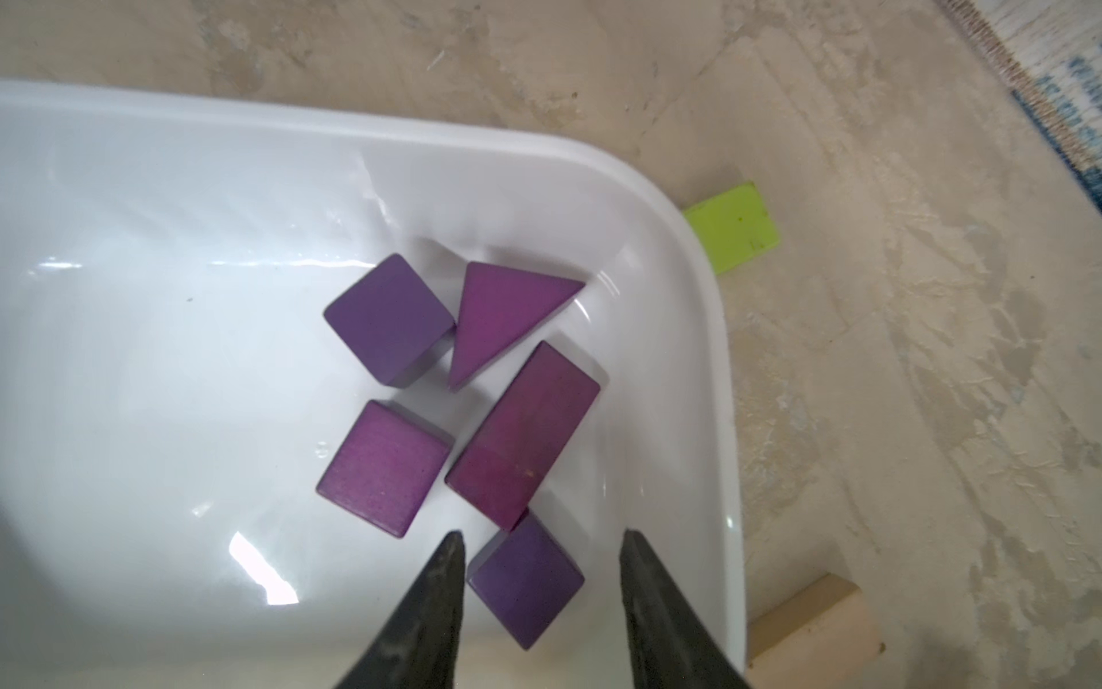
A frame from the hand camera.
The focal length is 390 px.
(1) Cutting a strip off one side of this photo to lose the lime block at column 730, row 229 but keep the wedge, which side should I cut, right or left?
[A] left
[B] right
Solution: [B]
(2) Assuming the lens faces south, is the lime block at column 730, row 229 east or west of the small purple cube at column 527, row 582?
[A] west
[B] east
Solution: [A]
